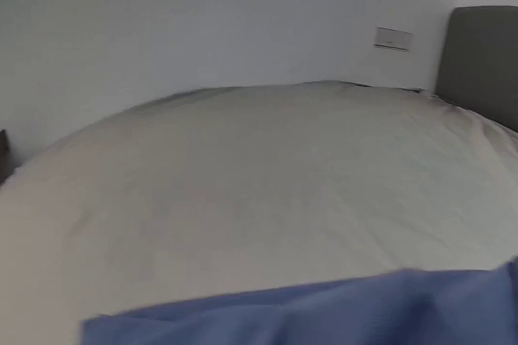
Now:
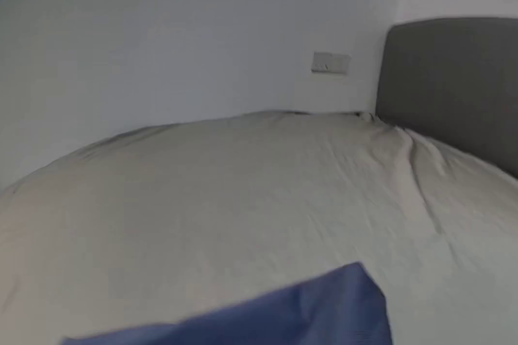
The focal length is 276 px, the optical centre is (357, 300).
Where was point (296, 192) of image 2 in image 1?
[398, 152]
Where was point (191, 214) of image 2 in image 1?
[300, 158]
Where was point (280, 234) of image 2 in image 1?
[401, 184]
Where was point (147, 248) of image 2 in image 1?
[262, 181]
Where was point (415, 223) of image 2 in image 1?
[509, 194]
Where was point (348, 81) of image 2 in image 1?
[410, 58]
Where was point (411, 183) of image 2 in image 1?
[494, 159]
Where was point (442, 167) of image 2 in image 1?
[512, 149]
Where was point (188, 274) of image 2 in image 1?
[322, 206]
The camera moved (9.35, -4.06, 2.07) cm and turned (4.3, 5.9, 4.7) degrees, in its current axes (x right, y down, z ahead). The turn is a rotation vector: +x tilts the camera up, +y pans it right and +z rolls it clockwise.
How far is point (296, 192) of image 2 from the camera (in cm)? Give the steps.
Match in image 1: (398, 152)
Lens distortion: too large to triangulate
Depth ≈ 37.6 cm
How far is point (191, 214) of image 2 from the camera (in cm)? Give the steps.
Match in image 1: (300, 158)
Lens distortion: too large to triangulate
Depth ≈ 30.5 cm
